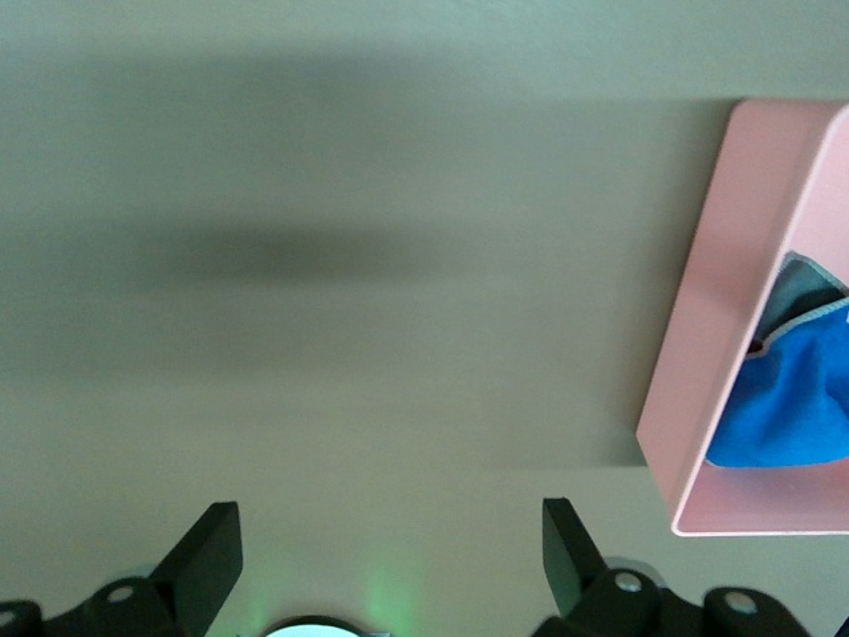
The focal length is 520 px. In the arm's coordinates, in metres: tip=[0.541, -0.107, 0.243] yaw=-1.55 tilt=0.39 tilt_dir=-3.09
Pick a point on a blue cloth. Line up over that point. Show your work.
Blue cloth: at (785, 417)
Spot straight below the gripper: (404, 242)
Gap right in the image: about 0.289 m
Gap up in the image: about -0.123 m
Image right, in the arm's axes = (cos(yaw), sin(yaw)) = (cos(-1.55), sin(-1.55)) = (0.021, -1.000)
Image up, in the arm's axes = (-sin(yaw), cos(yaw)) = (1.000, 0.021)
Move = gap right * image right + gap up * image up = 0.289 * (0.021, -1.000) + (-0.123) * (1.000, 0.021) = (-0.117, -0.292) m
New position = tip + move = (0.541, -0.107) + (-0.117, -0.292) = (0.424, -0.399) m
Length of the move = sqrt((-0.117)^2 + (-0.292)^2) = 0.315 m
Lined up before moving (within 0.02 m)? 0.315 >= 0.02, so no
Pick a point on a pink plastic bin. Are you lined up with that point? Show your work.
Pink plastic bin: at (776, 199)
Spot straight below the gripper: (404, 242)
Gap right in the image: about 0.215 m
Gap up in the image: about 0.051 m
Image right, in the arm's axes = (cos(yaw), sin(yaw)) = (cos(-1.55), sin(-1.55)) = (0.021, -1.000)
Image up, in the arm's axes = (-sin(yaw), cos(yaw)) = (1.000, 0.021)
Move = gap right * image right + gap up * image up = 0.215 * (0.021, -1.000) + 0.051 * (1.000, 0.021) = (0.056, -0.214) m
New position = tip + move = (0.541, -0.107) + (0.056, -0.214) = (0.597, -0.321) m
Length of the move = sqrt(0.056^2 + (-0.214)^2) = 0.221 m
Lined up (within 0.02 m)? 0.221 >= 0.02, so no
